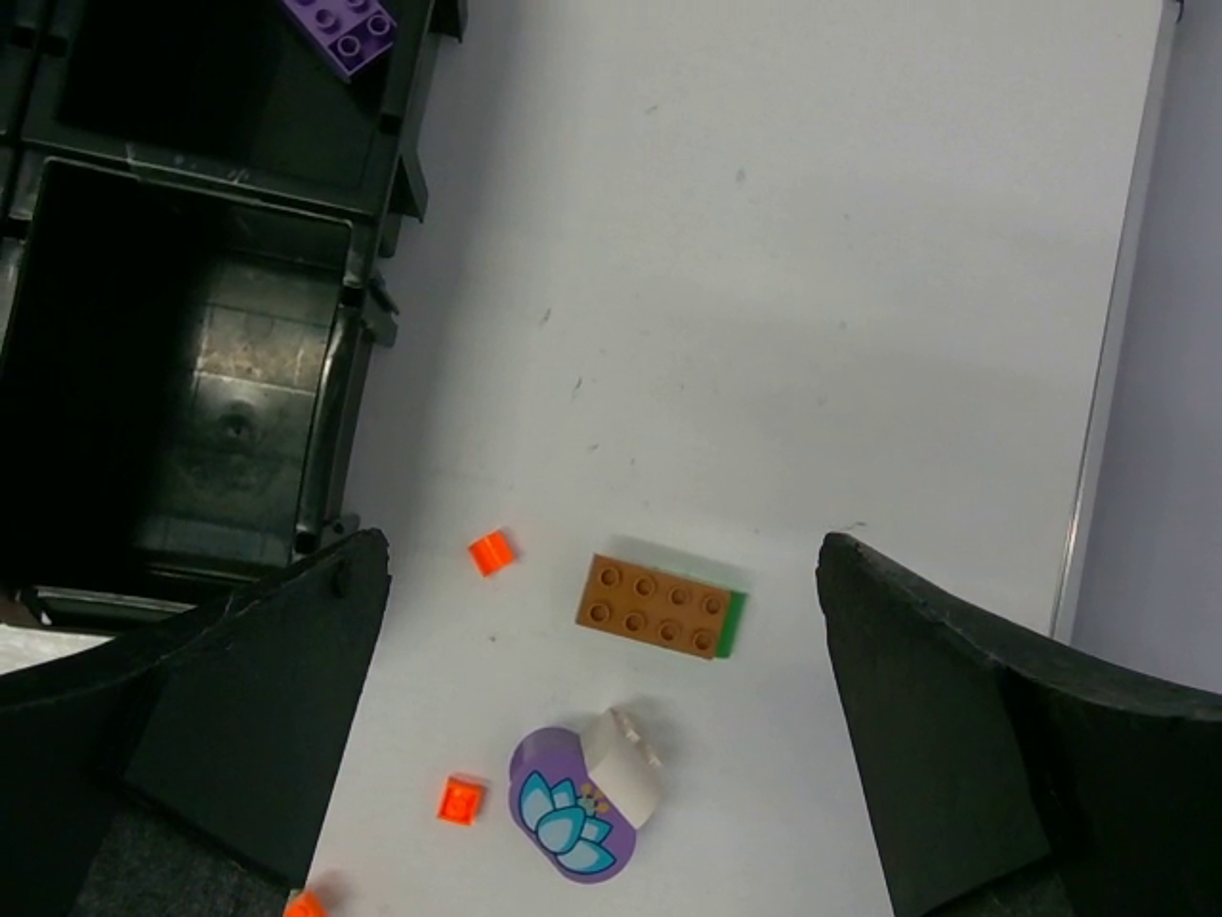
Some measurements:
How far should the jaws open to grab the purple lego at (562, 810) in centimeters? Answer: 3.5 cm
Compute the depth of the small orange lego at (489, 553) in camera coordinates. I need it in centimeters. Answer: 34.4 cm
What size is the purple lego at (562, 810) along its longest edge in centimeters? Answer: 6.7 cm
